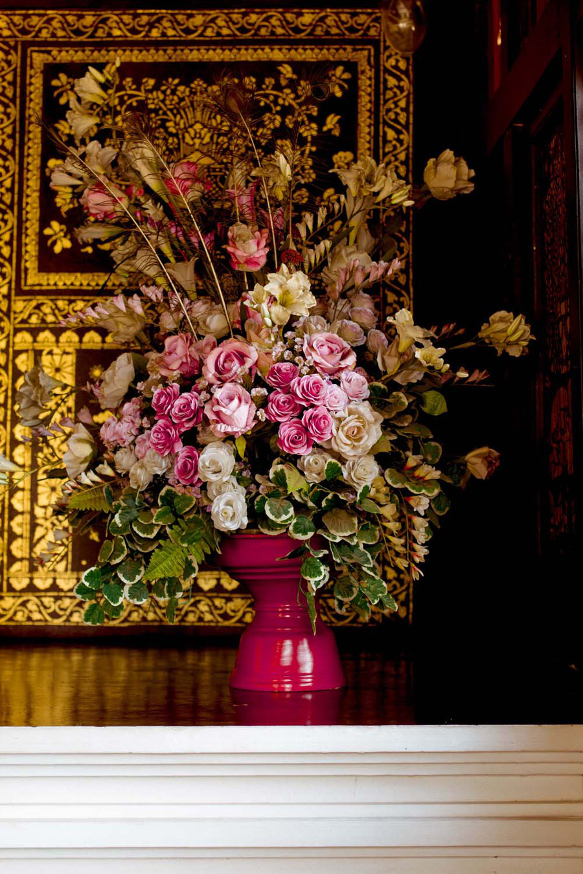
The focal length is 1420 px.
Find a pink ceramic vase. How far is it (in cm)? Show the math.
Position in the image: (278, 621)
Edges: (248, 534), (302, 691)
Apparent span = sqrt((302 - 248)^2 + (691 - 534)^2) = 166 px
Real span: about 27.0 cm
Depth = focal length * real span / apparent span = 1420 * 27.0 / 166 = 231.0 cm
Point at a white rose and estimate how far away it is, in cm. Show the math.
Position in the image: (116, 382)
Edges: (104, 409), (129, 352)
Apparent span = sqrt((129 - 104)^2 + (409 - 352)^2) = 62 px
Real span: about 10.3 cm
Depth = focal length * real span / apparent span = 1420 * 10.3 / 62 = 235.9 cm
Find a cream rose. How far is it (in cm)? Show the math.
Position in the image: (355, 430)
Edges: (340, 454), (372, 407)
Apparent span = sqrt((372 - 340)^2 + (454 - 407)^2) = 57 px
Real span: about 8.5 cm
Depth = focal length * real span / apparent span = 1420 * 8.5 / 57 = 211.8 cm
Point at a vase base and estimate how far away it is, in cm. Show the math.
Position in the image: (287, 661)
Edges: (237, 661), (339, 661)
Apparent span = 339 - 237 = 102 px
Real span: about 16.6 cm
Depth = focal length * real span / apparent span = 1420 * 16.6 / 102 = 231.1 cm
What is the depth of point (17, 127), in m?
3.339
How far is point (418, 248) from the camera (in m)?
3.246
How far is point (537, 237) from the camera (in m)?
2.613
